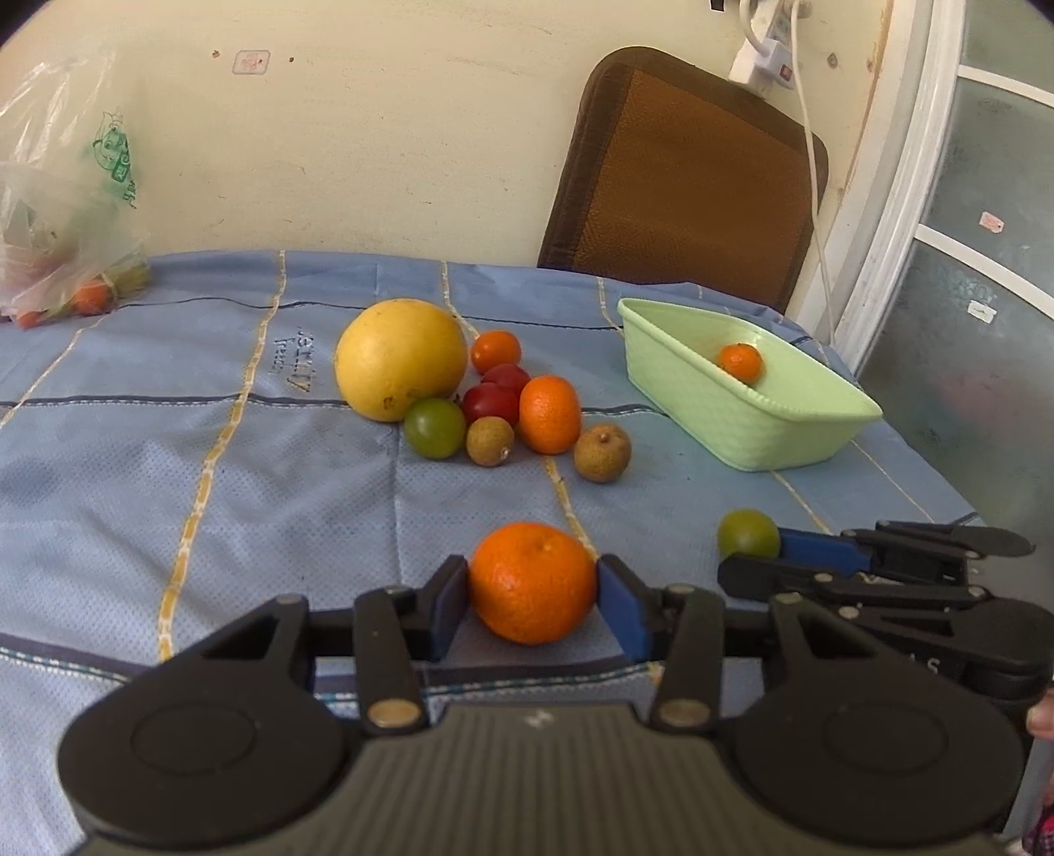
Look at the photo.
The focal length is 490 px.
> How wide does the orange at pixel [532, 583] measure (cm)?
Around 3.7 cm.
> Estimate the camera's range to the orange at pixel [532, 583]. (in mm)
Around 134 mm.
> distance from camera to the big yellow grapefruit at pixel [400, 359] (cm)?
Around 20.8 cm.
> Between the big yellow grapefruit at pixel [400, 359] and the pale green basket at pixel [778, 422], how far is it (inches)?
Around 7.8 in.
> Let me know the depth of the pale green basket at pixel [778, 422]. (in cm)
Around 24.8 cm.
